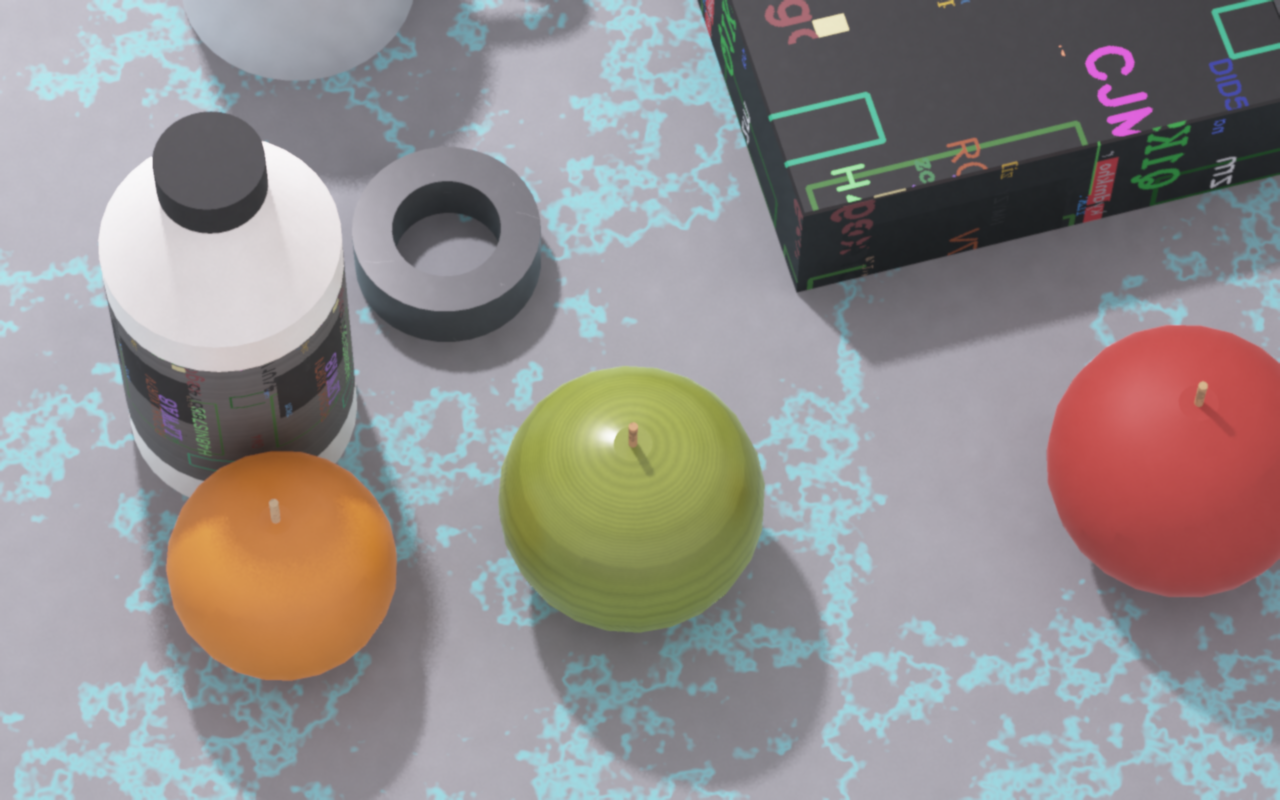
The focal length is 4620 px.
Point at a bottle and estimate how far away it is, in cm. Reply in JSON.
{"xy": [228, 302], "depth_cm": 123.6}
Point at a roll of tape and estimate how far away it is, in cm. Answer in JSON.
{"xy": [441, 192], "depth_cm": 136.4}
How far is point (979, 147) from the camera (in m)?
1.33
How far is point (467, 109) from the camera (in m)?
1.39
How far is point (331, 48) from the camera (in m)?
1.38
